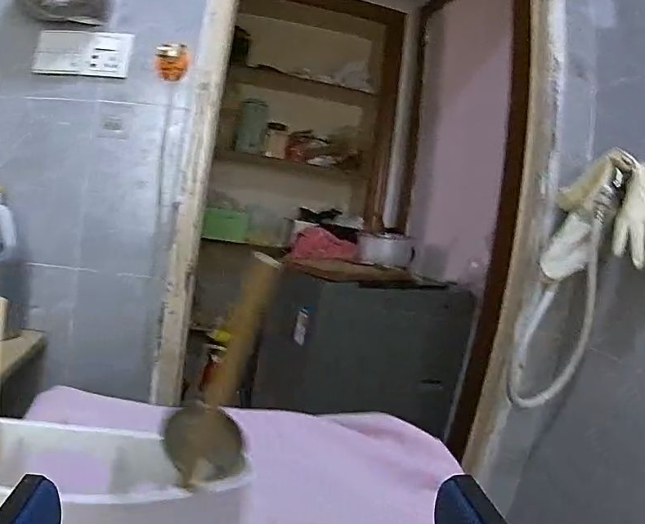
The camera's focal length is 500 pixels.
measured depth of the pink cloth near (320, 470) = 47.0 centimeters
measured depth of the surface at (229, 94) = 209.0 centimeters
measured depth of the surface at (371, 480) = 46.7 centimeters
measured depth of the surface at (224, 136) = 207.3 centimeters
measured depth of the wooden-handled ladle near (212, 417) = 21.7 centimeters
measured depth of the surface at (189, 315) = 87.6 centimeters
